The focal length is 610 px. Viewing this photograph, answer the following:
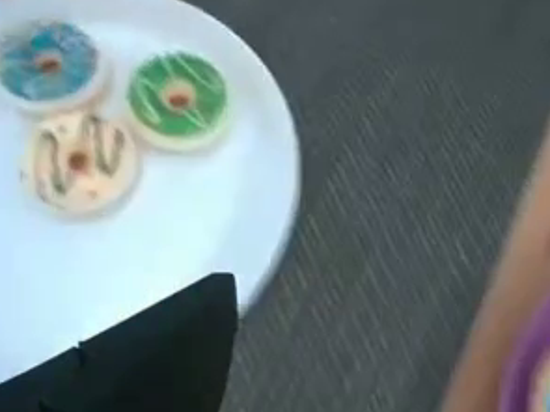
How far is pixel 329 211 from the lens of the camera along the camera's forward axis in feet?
0.977

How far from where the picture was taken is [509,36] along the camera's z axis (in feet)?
1.094

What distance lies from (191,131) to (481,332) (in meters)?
0.167

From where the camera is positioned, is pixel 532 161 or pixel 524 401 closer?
pixel 524 401

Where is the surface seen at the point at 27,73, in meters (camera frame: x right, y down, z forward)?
(-0.113, -0.061, 0.295)

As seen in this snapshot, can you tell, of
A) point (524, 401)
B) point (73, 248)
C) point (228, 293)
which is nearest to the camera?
point (228, 293)

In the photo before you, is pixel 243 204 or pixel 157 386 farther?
pixel 243 204

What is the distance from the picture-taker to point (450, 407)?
0.883 ft

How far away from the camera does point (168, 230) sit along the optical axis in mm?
288

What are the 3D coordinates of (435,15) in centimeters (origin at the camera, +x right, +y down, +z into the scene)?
(9.2, -10.9, 33.6)

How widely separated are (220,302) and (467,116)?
25.3 centimetres

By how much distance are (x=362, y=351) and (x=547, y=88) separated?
0.593ft

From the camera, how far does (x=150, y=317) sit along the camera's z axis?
89 mm

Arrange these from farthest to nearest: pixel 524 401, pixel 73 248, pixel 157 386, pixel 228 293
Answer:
pixel 73 248 → pixel 524 401 → pixel 228 293 → pixel 157 386

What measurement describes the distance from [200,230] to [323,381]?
89 mm

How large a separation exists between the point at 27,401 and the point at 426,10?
1.057ft

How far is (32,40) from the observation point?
0.301 m

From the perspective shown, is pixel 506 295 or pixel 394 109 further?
pixel 394 109

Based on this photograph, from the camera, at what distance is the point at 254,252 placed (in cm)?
27.4

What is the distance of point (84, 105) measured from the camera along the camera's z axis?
293mm

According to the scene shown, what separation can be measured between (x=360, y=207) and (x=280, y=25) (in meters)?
0.112

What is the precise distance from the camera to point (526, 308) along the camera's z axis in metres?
0.284

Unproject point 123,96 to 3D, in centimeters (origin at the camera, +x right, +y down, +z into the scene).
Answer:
(-7.1, -5.3, 30.3)
